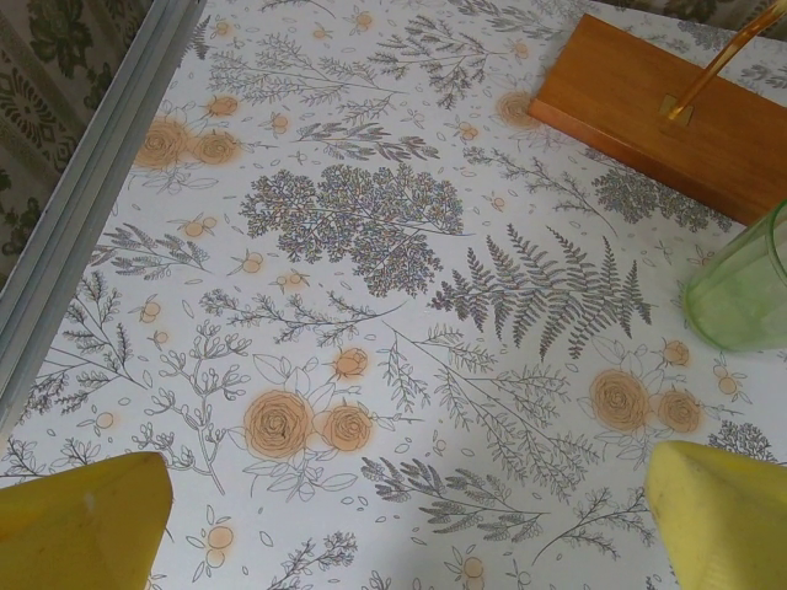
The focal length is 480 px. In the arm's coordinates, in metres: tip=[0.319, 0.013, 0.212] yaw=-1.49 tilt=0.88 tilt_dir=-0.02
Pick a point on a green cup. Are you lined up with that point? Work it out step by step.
Green cup: pixel (744, 288)
Going straight down, the gripper lands at: (362, 498)
Offset right in the image: about 0.218 m
Offset up in the image: about 0.110 m
Image right, in the arm's axes = (cos(yaw), sin(yaw)) = (cos(-1.49), sin(-1.49)) = (0.081, -0.997)
Image up, in the arm's axes = (-sin(yaw), cos(yaw)) = (0.997, 0.081)
Move = offset right * image right + offset up * image up = 0.218 * (0.081, -0.997) + 0.110 * (0.997, 0.081) = (0.127, -0.208) m
Target = tip + move = (0.319, 0.013) + (0.127, -0.208) = (0.446, -0.195) m
Length of the move = sqrt(0.127^2 + (-0.208)^2) = 0.244 m
Lined up (within 0.02 m)? 0.244 >= 0.02, so no
